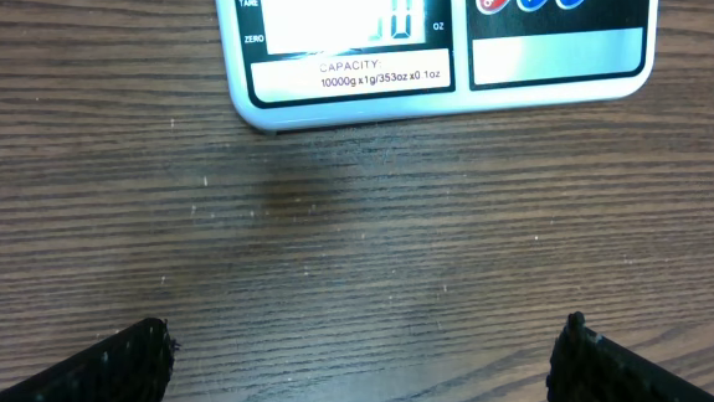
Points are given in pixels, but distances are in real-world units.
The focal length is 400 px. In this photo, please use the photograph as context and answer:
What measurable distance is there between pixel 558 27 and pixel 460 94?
1.66 inches

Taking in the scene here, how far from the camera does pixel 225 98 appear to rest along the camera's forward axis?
0.143 m

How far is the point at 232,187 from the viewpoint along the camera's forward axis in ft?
0.478

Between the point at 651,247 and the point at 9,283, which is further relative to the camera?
the point at 651,247

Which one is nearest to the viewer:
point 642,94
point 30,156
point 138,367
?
point 138,367

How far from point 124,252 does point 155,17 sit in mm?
82

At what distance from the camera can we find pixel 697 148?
0.546ft

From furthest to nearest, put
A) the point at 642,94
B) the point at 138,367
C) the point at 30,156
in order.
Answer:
1. the point at 642,94
2. the point at 30,156
3. the point at 138,367

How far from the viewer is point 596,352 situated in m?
0.078

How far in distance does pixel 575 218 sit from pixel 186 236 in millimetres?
152

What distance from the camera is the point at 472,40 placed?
0.135 meters

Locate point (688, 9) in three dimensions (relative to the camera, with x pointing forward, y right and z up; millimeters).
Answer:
(161, 137, 79)

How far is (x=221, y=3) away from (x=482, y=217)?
0.118 metres

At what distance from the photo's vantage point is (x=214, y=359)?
0.150 metres

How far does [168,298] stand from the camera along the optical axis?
146mm

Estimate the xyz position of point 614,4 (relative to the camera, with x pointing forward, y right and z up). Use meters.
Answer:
(0.138, 0.091, 0.069)

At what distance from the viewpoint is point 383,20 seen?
12.9cm

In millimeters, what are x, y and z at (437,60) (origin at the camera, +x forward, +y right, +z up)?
(134, 27, 47)

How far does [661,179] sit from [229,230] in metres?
0.177

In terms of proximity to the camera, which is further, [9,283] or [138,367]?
[9,283]

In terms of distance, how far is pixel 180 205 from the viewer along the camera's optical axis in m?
0.144

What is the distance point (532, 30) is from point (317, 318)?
12.9cm
